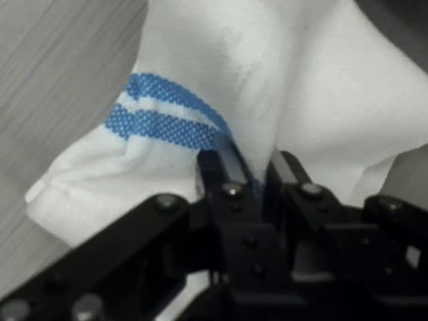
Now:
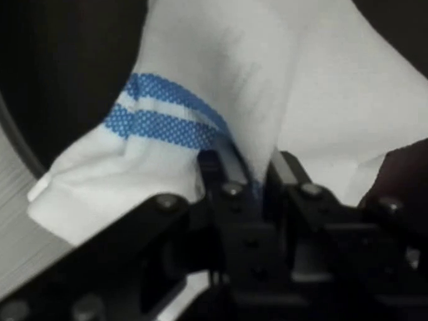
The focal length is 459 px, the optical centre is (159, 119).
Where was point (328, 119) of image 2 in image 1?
moved
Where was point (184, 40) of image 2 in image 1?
moved
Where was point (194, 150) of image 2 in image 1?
moved
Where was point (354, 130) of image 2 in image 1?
moved
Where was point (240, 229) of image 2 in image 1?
on the gripper
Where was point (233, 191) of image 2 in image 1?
on the gripper
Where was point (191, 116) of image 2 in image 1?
moved
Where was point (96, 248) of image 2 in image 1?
on the gripper
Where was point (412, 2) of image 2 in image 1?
out of view
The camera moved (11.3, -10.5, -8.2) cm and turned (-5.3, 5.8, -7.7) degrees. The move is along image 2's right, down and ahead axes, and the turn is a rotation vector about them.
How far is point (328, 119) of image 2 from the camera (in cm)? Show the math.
Same point in image 1: it moved, so can't triangulate
Estimated depth ≈ 17.0 cm
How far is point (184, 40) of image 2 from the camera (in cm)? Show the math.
Same point in image 1: it moved, so can't triangulate
Estimated depth ≈ 16.7 cm
